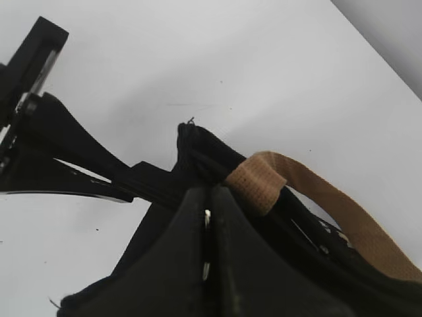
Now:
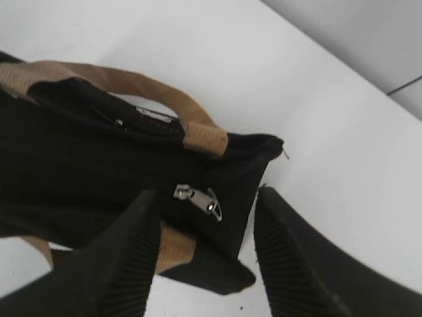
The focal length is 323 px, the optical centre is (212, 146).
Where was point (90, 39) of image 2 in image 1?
[230, 103]
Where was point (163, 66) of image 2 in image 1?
[301, 149]
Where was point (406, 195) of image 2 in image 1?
out of view
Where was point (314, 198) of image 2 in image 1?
out of view
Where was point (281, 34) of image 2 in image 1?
out of view
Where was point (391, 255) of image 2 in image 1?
out of view
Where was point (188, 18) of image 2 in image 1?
[335, 105]
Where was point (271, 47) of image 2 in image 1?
out of view
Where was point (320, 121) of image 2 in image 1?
out of view
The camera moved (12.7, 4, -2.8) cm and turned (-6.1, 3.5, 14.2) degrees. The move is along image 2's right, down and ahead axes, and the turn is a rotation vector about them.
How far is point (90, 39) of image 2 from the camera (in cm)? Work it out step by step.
Match in image 1: (230, 103)
Lens distortion: small
With the camera's turn undone = (230, 103) rotated by (6.1, -3.5, -14.2) degrees = (195, 67)
Shift in x = 195 - 90 = 105 px
Pixels from centre = 195 - 212 = -17 px
Depth = (focal length · move right - pixels from centre · move ahead) / shift = (323 · 12.7 - (-17) · (-2.8)) / 105 = (4102.1 - 47.6) / 105 = 4054.5 / 105 = 38.6 cm
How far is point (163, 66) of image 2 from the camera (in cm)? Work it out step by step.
Match in image 1: (301, 149)
Lens distortion: small
With the camera's turn undone = (301, 149) rotated by (6.1, -3.5, -14.2) degrees = (275, 96)
Shift in x = 275 - 163 = 112 px
Pixels from centre = 275 - 212 = 63 px
Depth = (focal length · move right - pixels from centre · move ahead) / shift = (323 · 12.7 - 63 · (-2.8)) / 112 = (4102.1 - (-176.4)) / 112 = 4278.5 / 112 = 38.2 cm
